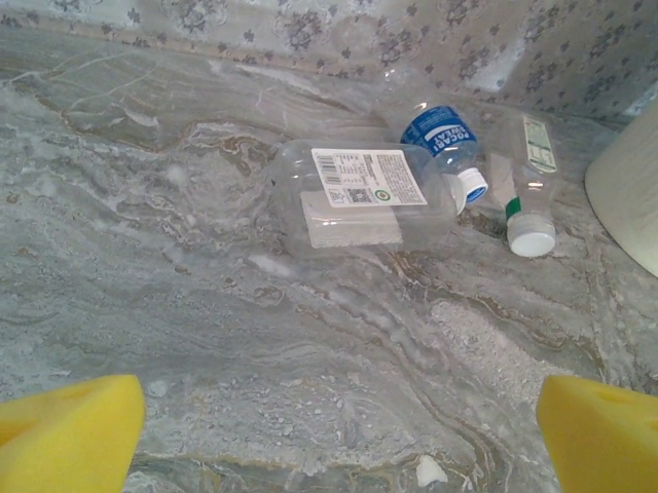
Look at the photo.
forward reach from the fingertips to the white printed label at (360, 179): 24.1 centimeters
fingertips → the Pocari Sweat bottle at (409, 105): 36.0 centimeters
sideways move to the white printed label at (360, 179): 1.7 centimeters to the right
